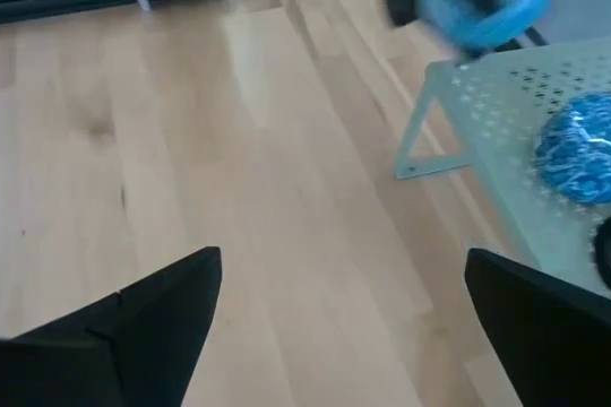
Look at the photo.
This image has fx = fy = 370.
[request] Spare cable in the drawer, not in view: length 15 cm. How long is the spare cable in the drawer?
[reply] The spare cable is 15 cm long.
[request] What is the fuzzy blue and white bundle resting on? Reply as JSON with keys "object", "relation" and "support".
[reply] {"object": "blue and white bundle", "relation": "on", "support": "pale green perforated stand"}
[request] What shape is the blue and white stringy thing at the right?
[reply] It's roughly round, like a ball.
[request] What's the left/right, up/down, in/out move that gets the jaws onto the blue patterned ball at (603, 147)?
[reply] Right 146 mm; up 14 mm; forward 100 mm.
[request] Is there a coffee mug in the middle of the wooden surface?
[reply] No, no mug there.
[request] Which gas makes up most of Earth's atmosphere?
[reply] Nitrogen makes up most of Earth's atmosphere.
